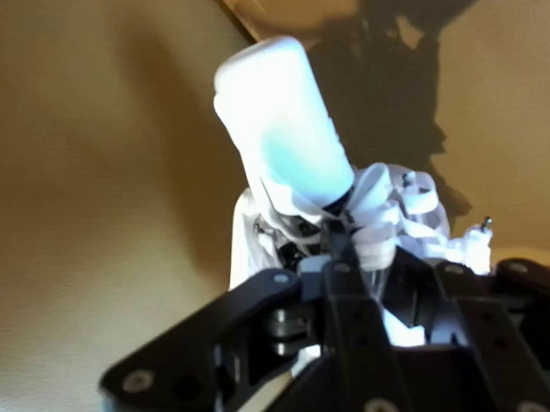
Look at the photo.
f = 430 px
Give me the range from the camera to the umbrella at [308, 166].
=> 6.1 in
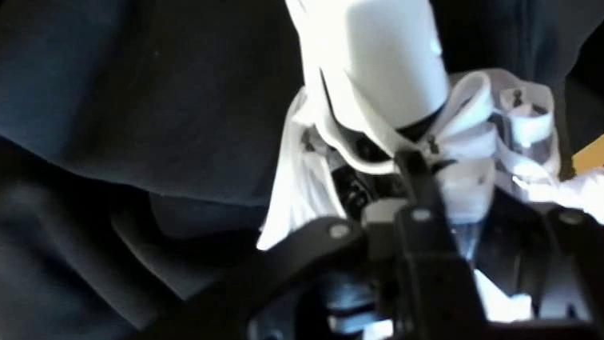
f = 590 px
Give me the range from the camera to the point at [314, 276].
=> 4.3 in
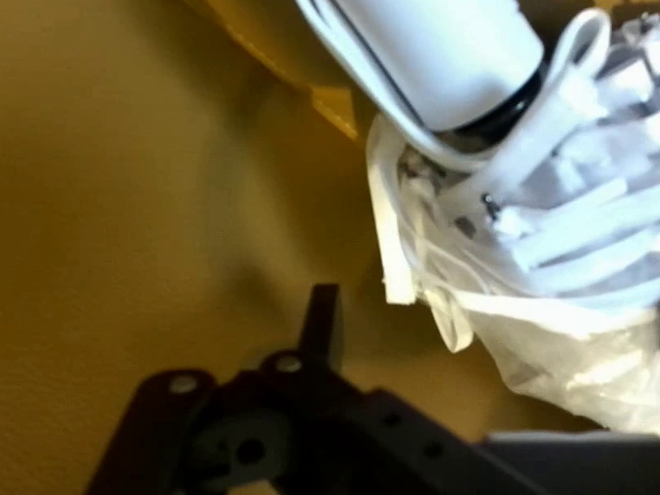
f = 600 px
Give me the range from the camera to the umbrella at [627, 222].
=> 5.3 in
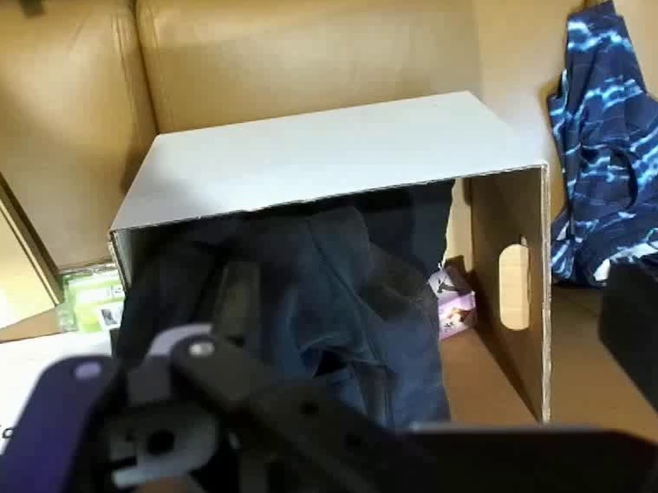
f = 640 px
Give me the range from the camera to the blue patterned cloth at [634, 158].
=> 33.5 in
